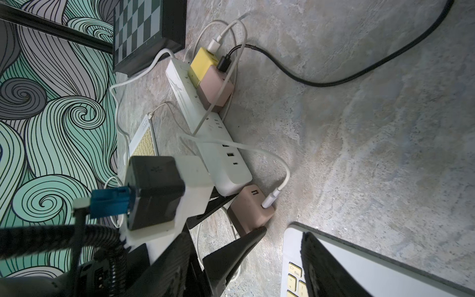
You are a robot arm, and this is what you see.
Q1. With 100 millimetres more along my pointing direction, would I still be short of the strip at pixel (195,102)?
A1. yes

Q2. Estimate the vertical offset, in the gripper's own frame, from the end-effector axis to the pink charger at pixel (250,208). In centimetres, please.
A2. In the gripper's own frame, the vertical correction needed to align with the pink charger at pixel (250,208) is 5.3 centimetres down.

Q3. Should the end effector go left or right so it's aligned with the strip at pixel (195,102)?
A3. The answer is left.

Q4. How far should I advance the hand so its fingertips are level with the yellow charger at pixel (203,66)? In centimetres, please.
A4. 19.7 centimetres forward.

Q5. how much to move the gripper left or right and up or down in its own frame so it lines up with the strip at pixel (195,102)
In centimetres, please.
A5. To line the gripper up with the strip at pixel (195,102) in its own frame, it should move 6.6 centimetres left and 3.6 centimetres up.

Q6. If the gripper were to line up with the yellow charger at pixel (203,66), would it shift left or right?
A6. Going by the photo, left.

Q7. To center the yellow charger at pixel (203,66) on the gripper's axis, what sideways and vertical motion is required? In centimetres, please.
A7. It's 5.7 centimetres left and 7.7 centimetres up in the gripper's frame.

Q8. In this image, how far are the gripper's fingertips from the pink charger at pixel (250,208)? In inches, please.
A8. Around 3.7 inches, I'd say.

